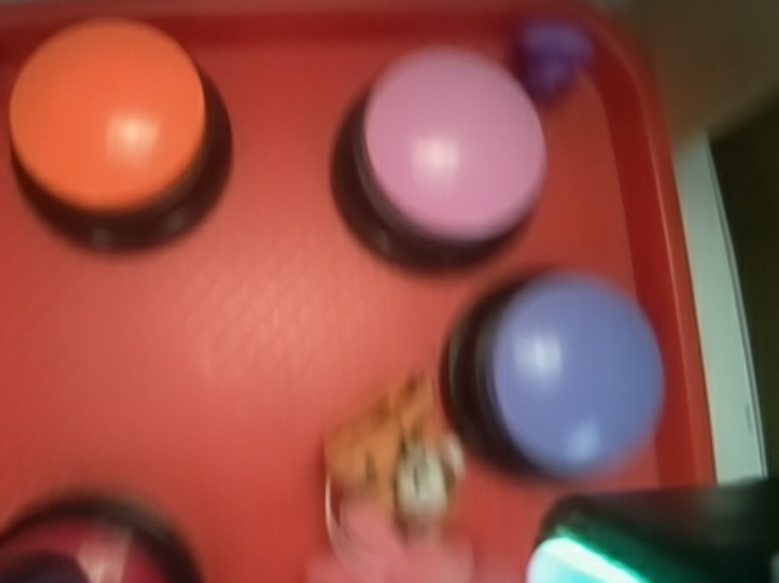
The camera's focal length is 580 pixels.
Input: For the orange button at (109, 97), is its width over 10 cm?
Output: no
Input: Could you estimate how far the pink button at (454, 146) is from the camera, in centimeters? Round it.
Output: 21 cm
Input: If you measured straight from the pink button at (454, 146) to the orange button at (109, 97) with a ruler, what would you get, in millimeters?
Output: 123 mm
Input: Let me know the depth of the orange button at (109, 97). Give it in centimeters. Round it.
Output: 20 cm
